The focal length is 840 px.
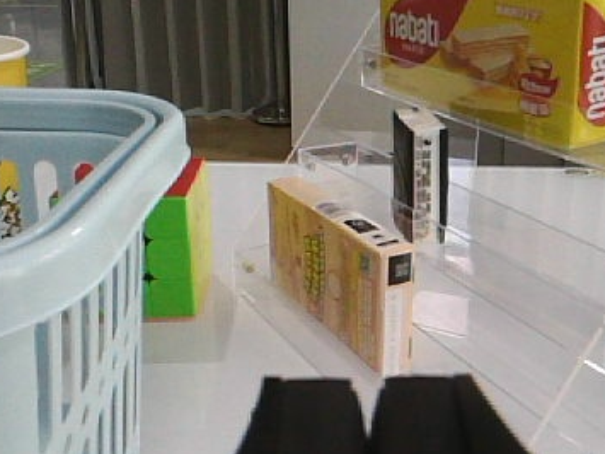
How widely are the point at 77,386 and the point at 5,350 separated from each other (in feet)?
0.241

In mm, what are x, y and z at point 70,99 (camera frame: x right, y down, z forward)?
(-109, -60, 406)

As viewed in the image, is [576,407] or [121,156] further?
[576,407]

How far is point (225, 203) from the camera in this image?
806 millimetres

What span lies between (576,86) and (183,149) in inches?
8.44

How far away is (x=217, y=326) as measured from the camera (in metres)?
0.581

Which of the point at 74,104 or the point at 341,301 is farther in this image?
the point at 341,301

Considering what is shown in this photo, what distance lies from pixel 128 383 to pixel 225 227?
1.186 feet

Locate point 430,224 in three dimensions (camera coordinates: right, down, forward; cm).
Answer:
(7.8, -0.2, 50.5)

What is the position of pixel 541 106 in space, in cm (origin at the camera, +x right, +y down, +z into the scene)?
(13.4, -6.7, 46.3)

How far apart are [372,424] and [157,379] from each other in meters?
0.433

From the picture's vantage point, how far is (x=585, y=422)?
0.466 metres

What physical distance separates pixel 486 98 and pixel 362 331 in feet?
0.528

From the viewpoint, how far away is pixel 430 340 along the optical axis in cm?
55.4

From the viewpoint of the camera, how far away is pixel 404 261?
18.75 inches

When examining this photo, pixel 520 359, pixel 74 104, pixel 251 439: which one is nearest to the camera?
pixel 251 439

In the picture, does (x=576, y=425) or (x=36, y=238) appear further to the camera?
(x=576, y=425)

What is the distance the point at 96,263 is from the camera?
25.0cm

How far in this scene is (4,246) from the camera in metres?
0.230

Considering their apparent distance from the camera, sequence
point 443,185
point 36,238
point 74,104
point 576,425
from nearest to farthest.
point 36,238, point 74,104, point 576,425, point 443,185

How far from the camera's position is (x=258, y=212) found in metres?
0.782

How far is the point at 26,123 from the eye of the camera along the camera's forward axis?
0.408 meters

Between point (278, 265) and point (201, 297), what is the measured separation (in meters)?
0.060
